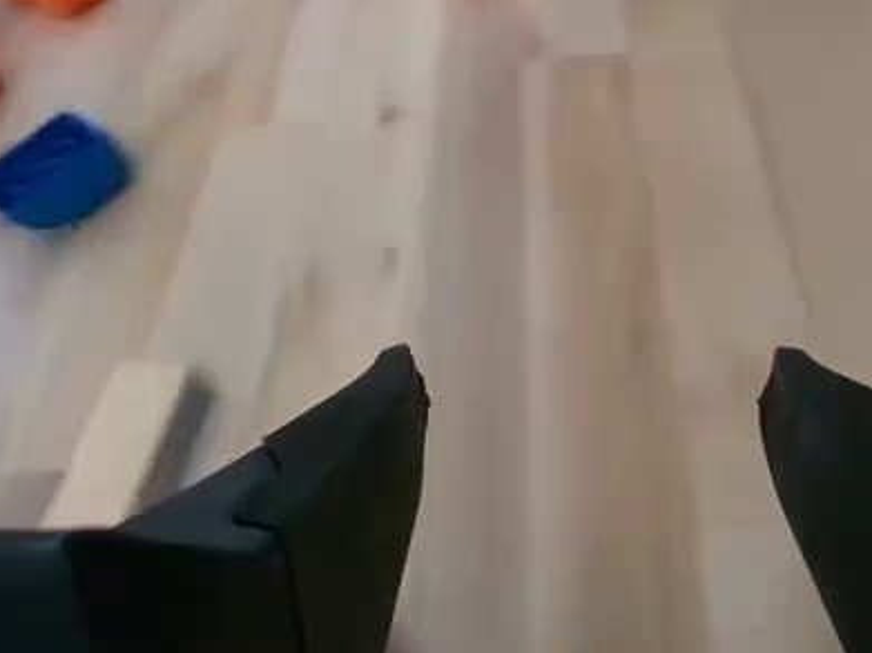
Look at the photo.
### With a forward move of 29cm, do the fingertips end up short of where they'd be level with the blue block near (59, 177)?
No

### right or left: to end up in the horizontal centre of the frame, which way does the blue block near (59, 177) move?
Right

